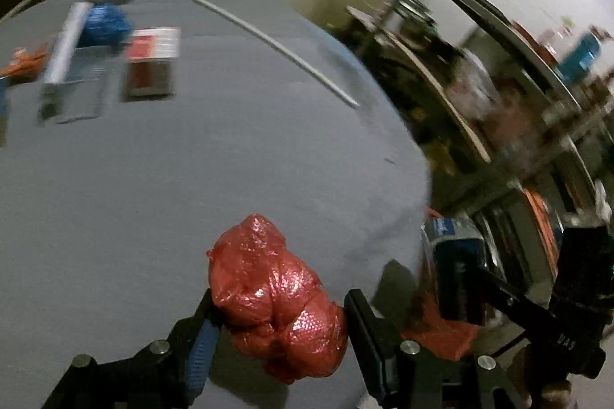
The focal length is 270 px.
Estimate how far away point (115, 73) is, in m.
0.236
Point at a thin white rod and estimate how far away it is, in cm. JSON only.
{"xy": [282, 49], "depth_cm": 35.2}
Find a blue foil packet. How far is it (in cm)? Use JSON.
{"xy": [451, 238], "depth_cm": 16.1}
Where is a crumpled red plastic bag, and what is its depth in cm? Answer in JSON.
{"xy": [278, 298], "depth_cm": 9.7}
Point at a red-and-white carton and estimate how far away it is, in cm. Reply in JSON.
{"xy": [151, 64], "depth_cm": 20.6}
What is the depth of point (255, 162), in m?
0.247
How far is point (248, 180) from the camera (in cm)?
23.6
